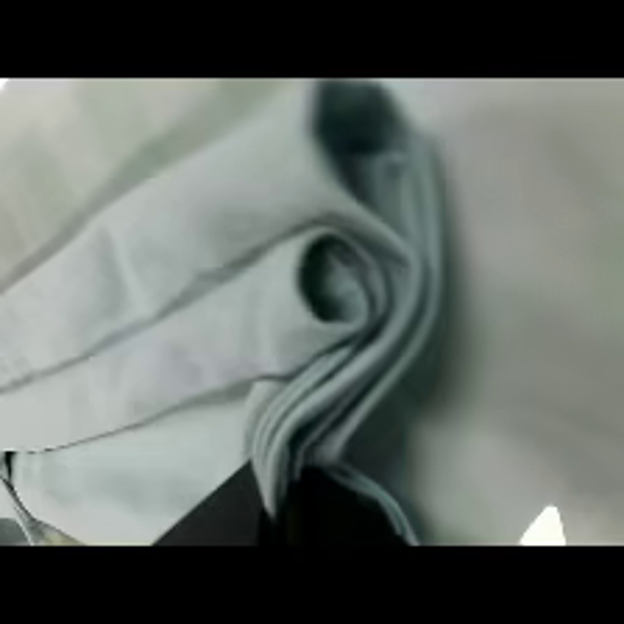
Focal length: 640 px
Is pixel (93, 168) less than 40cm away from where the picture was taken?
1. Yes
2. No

1.

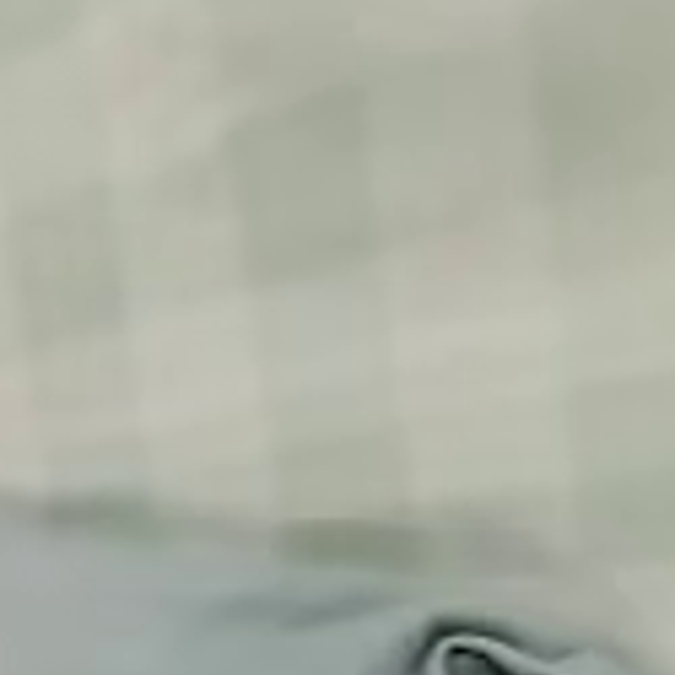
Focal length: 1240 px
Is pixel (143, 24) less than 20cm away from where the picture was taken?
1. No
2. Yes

1.

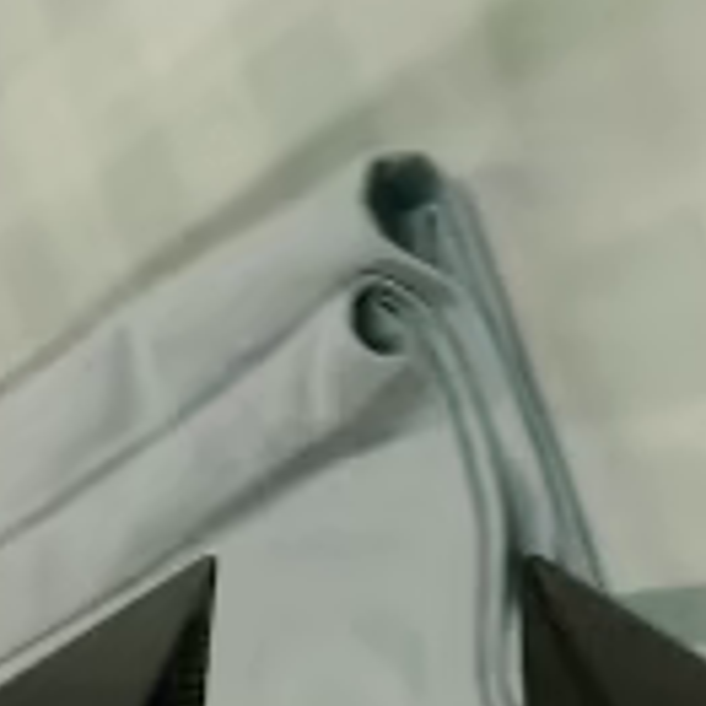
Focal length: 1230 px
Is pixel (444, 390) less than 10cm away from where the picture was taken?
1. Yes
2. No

2.

